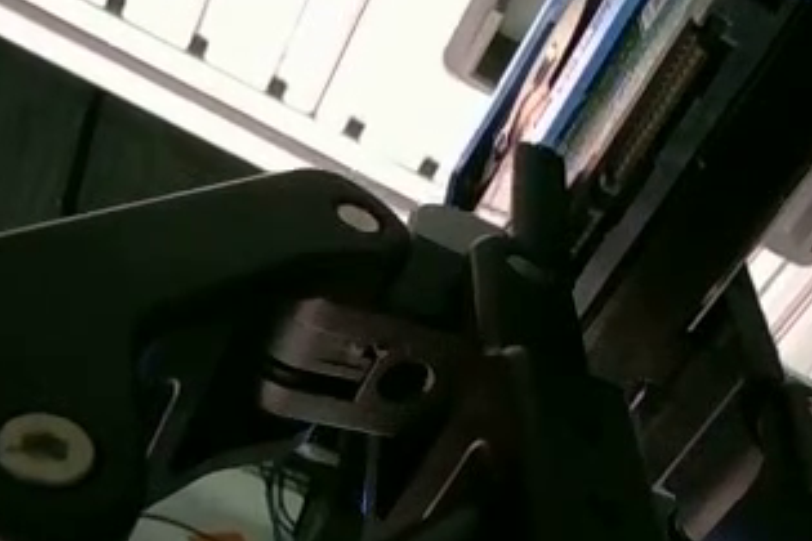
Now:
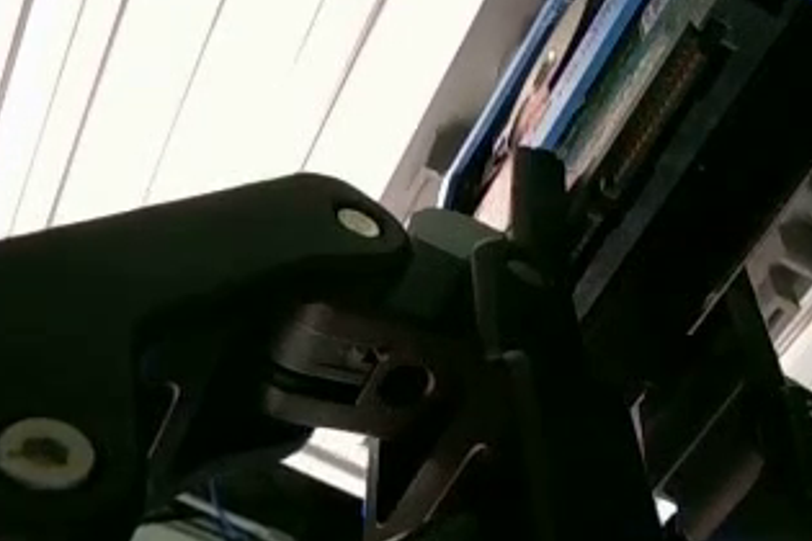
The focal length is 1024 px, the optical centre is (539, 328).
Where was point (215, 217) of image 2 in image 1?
on the gripper
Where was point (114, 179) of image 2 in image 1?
out of view
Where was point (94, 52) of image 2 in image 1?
out of view
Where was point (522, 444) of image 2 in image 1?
on the gripper
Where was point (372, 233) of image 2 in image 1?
on the gripper
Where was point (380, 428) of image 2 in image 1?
on the gripper
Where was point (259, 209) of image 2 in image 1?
on the gripper
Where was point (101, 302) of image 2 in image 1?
on the gripper
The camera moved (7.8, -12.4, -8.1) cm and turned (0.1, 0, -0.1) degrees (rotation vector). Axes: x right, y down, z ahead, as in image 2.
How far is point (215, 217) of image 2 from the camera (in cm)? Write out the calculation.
Match in image 1: it moves with the camera, so can't triangulate
Depth by eye ≈ 10.1 cm
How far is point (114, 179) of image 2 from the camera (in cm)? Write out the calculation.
Match in image 1: out of view, so can't triangulate
Depth by eye ≈ 50.6 cm
